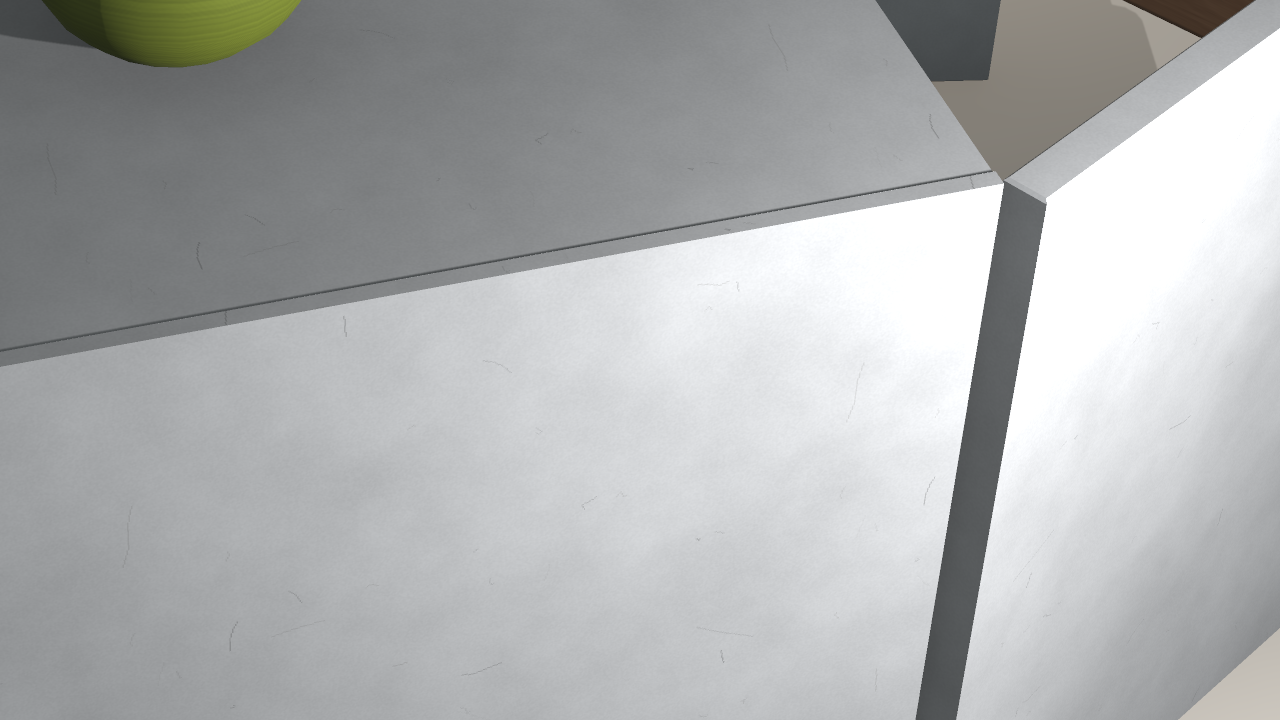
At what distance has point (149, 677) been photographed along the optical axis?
0.95m

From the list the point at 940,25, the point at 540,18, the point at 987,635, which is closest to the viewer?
the point at 540,18

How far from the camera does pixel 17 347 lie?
2.868 ft

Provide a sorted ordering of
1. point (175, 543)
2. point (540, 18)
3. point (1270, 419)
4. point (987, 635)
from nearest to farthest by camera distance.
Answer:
point (175, 543) → point (540, 18) → point (987, 635) → point (1270, 419)

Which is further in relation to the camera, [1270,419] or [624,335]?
[1270,419]

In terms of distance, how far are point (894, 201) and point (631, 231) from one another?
0.07 metres

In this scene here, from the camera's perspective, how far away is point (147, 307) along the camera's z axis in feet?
2.91

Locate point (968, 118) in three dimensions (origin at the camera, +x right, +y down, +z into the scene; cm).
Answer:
(13.0, -9.6, 146.7)

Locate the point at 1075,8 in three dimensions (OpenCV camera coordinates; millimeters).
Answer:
(180, -145, 1529)

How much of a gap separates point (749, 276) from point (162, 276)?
5.84 inches

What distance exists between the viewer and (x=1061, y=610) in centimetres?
109.0

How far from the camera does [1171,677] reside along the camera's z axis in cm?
119.5

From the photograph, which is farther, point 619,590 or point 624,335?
point 619,590

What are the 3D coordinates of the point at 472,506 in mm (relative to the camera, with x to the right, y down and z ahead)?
(-43, 38, 954)

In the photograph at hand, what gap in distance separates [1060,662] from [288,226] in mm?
315

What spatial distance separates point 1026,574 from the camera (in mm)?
1055

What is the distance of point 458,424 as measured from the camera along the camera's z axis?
0.93 meters

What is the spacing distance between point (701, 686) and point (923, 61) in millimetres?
496

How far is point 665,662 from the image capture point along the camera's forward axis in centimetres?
102.1

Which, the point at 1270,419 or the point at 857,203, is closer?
the point at 857,203

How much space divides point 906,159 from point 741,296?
57 mm

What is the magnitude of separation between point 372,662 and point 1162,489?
0.864ft

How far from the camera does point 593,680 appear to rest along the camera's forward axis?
1015mm
